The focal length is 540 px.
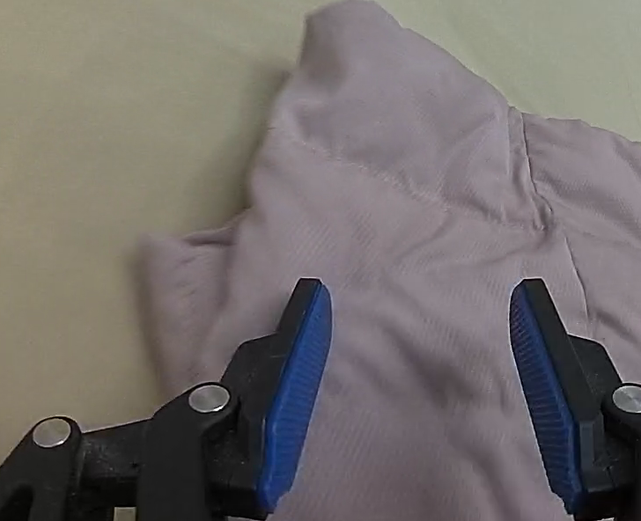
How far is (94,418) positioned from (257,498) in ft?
0.294

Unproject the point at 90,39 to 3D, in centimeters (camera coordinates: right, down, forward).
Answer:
(-9.2, -7.9, 18.4)

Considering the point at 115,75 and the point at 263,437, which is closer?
the point at 263,437

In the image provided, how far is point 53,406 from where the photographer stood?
14.1 centimetres

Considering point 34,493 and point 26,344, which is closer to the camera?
point 34,493

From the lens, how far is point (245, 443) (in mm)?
83

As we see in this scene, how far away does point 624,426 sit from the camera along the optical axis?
0.236ft

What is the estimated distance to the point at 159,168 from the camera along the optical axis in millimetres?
184

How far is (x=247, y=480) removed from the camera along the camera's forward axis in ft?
0.249

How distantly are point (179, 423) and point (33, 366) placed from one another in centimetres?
8.7

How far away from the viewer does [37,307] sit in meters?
0.151

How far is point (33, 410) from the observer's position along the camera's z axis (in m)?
0.138

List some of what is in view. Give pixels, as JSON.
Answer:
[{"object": "mauve padded garment", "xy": [461, 225]}]

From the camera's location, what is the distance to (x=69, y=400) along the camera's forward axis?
144 mm

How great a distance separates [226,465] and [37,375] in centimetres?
9.4

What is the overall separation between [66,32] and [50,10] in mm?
13

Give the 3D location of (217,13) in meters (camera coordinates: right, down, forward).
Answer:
(-0.048, -0.103, 0.215)

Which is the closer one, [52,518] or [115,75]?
[52,518]
